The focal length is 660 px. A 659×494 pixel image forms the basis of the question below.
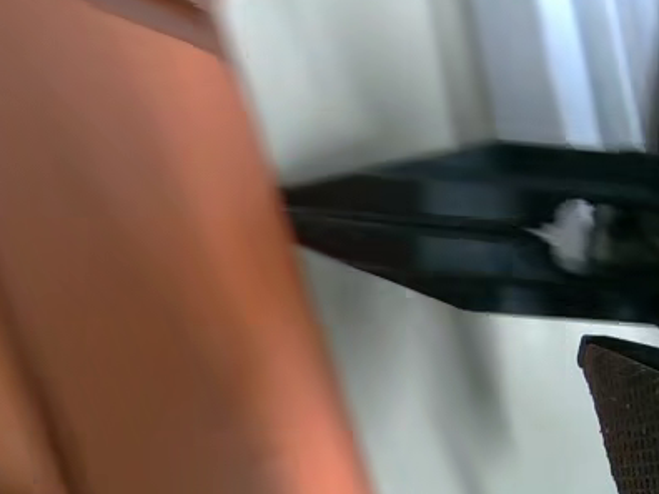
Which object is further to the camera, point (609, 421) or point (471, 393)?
point (471, 393)

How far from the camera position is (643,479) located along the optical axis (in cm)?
8.4

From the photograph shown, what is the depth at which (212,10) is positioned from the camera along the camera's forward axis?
0.382 ft

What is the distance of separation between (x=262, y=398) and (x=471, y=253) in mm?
52

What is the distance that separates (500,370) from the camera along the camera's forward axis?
203 mm

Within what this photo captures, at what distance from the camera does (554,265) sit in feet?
0.43

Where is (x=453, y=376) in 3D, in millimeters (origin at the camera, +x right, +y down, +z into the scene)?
(35, 37, 187)

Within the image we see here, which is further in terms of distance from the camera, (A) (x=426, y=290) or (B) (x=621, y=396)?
(A) (x=426, y=290)

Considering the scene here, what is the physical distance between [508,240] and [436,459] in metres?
0.07

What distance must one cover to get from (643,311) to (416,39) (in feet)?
0.36

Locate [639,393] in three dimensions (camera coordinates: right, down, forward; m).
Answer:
(0.040, 0.019, 0.086)

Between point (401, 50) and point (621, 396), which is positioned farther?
point (401, 50)

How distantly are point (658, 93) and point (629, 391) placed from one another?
0.09 m

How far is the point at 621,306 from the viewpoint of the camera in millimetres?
135

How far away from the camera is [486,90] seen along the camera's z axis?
0.23 m

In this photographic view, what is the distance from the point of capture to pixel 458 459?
0.18m

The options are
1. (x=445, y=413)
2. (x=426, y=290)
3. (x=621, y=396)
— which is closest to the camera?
(x=621, y=396)

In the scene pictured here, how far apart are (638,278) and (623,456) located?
2.16 inches

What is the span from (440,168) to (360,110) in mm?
57

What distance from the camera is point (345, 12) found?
0.18m

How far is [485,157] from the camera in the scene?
0.429 ft

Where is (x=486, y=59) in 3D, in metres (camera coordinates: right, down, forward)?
(0.053, -0.063, 0.228)

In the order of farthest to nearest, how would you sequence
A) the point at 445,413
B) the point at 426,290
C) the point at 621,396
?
1. the point at 445,413
2. the point at 426,290
3. the point at 621,396
